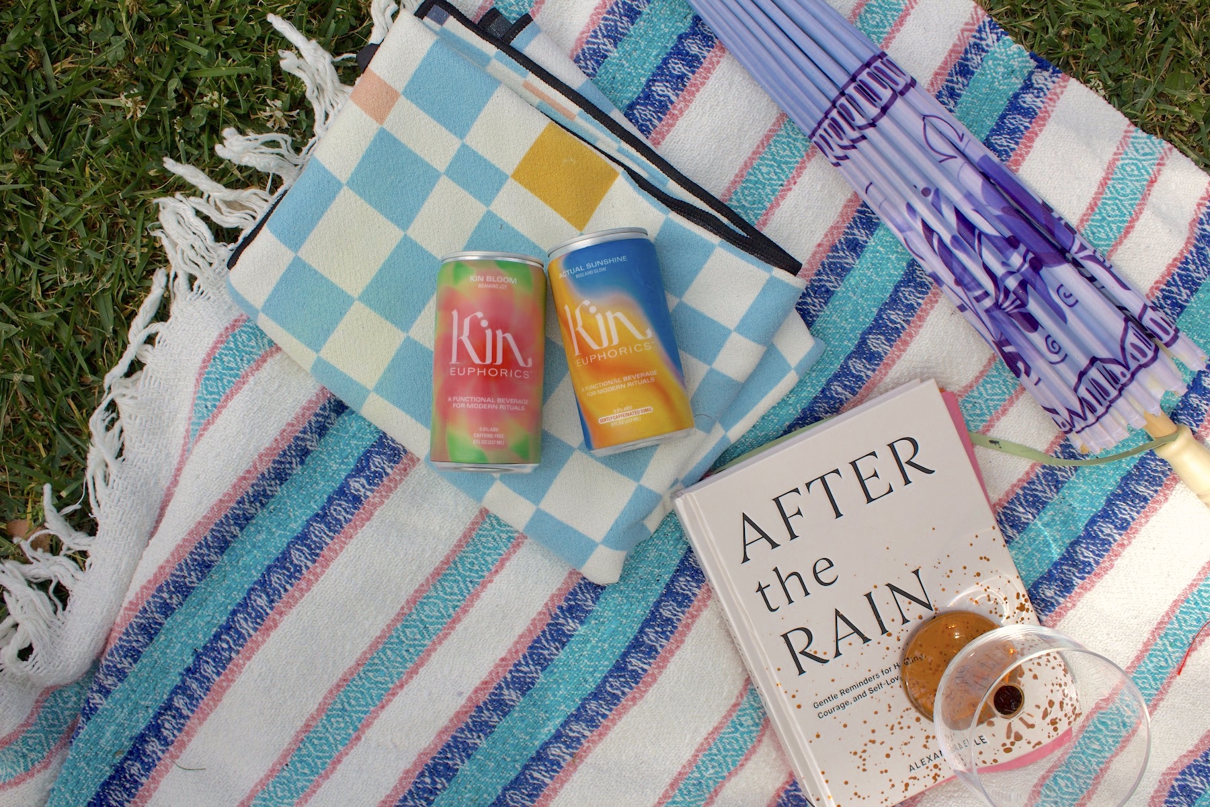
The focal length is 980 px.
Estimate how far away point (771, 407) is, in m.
0.562
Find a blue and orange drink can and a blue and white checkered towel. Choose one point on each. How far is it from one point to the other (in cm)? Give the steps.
Blue and orange drink can: at (620, 341), depth ≈ 48.9 cm
Blue and white checkered towel: at (514, 196), depth ≈ 54.0 cm
Gap across the image ≈ 10.1 cm
Depth gap = 54.0 - 48.9 = 5.1 cm
Distance = sqrt(gap across the image^2 + depth gap^2) = sqrt(10.1^2 + 5.1^2) = 11.3 cm
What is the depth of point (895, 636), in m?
0.556
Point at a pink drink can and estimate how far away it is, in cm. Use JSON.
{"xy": [488, 363], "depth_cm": 48.8}
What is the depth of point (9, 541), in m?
0.583
